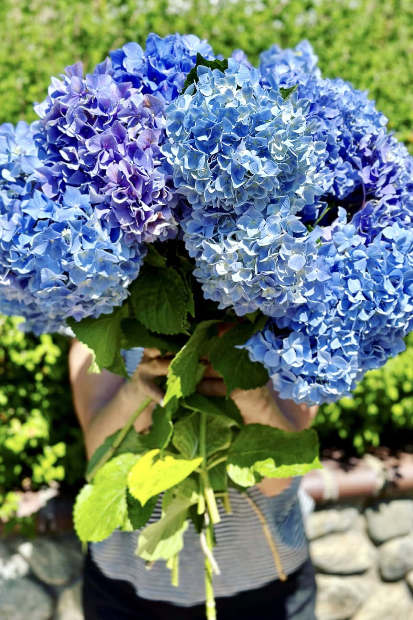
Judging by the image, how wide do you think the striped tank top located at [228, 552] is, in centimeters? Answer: Probably around 40.1 cm.
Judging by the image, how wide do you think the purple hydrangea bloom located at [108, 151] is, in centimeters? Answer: Probably around 15.9 cm.
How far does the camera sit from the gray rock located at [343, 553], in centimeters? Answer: Maybe 197.9 cm.
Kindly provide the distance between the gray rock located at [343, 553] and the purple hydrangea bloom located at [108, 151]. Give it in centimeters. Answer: roughly 123.7 cm
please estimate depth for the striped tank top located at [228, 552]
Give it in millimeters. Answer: Roughly 1432 mm from the viewpoint.
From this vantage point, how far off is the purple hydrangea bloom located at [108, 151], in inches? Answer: It's 40.9 in away.
